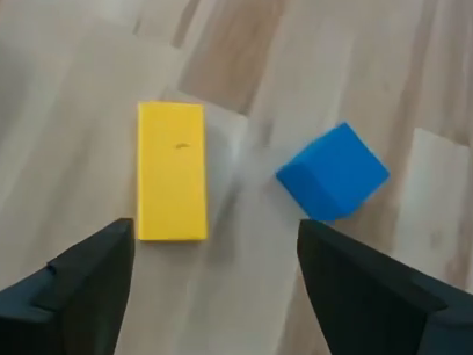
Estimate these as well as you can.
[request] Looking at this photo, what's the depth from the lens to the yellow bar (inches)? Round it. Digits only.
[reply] 6
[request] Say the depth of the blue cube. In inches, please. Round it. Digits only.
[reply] 6
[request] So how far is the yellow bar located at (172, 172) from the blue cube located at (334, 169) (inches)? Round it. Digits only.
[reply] 3
